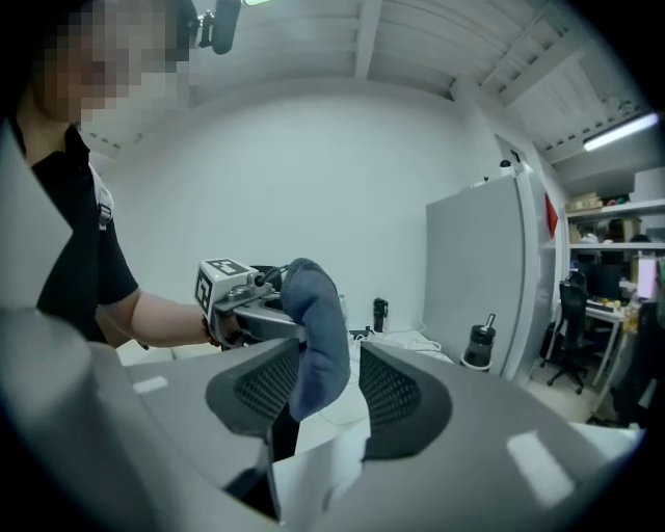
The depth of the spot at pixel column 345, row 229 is 89 cm.
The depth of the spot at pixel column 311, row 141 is 87 cm.
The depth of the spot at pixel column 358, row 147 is 87 cm.
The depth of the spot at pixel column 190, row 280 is 93 cm.
